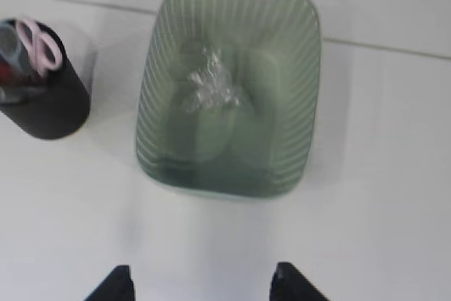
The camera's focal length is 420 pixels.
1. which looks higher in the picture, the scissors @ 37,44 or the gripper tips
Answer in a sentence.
In the picture, the scissors @ 37,44 appears higher than the gripper tips.
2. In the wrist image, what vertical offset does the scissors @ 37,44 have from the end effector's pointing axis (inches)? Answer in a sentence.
Moving 1.4 inches up aligns it.
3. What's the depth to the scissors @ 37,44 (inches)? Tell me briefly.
Depth: 13.9 inches.
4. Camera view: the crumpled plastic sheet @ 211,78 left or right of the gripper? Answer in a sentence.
The answer is right.
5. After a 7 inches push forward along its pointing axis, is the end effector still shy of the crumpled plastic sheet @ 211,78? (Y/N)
Y.
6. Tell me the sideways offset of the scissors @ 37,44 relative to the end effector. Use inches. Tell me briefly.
Close to 5.2 inches to the left.
